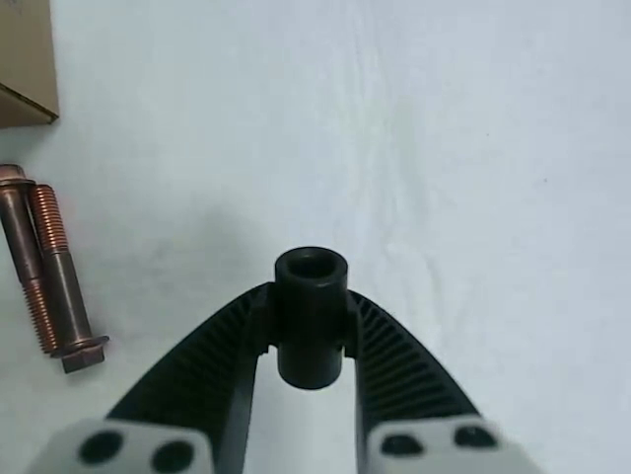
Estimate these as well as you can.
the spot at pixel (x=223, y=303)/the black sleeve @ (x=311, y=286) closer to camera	the black sleeve @ (x=311, y=286)
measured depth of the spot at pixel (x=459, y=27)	18.3 cm
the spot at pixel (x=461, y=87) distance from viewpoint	18.2 cm
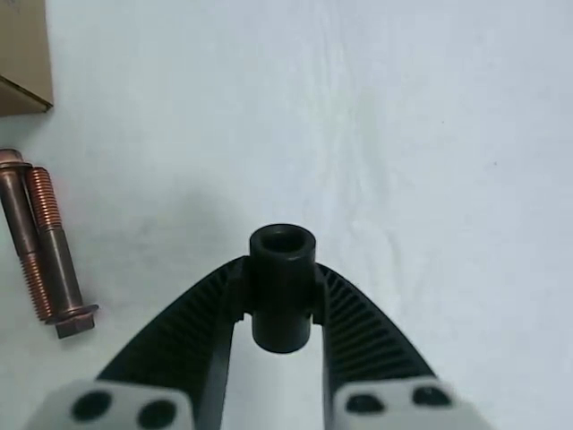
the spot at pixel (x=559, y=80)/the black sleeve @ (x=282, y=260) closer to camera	the black sleeve @ (x=282, y=260)
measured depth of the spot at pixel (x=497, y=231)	17.7 cm
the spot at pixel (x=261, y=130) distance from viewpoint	18.2 cm
